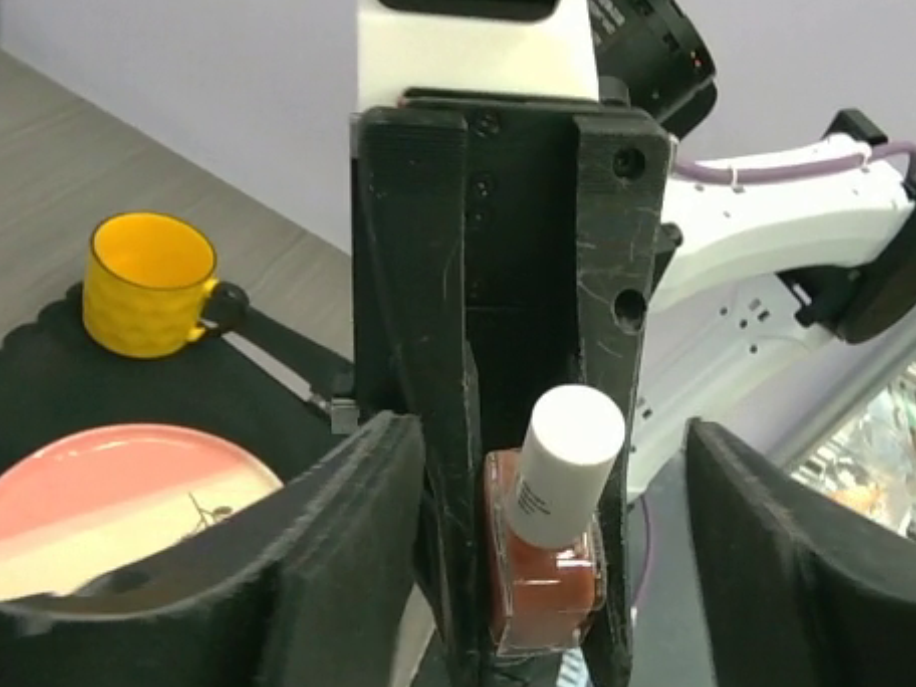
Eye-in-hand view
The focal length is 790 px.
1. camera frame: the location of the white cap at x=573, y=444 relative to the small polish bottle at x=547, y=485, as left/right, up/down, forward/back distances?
0.004 m to the right; 0.007 m up; 0.004 m back
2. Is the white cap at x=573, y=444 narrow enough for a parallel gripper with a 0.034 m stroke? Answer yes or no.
yes
